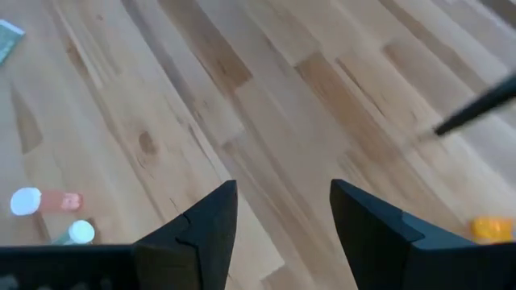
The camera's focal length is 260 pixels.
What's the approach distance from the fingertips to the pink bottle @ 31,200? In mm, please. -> around 123 millimeters
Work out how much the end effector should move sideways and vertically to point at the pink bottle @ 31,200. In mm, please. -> left: 240 millimeters and down: 84 millimeters
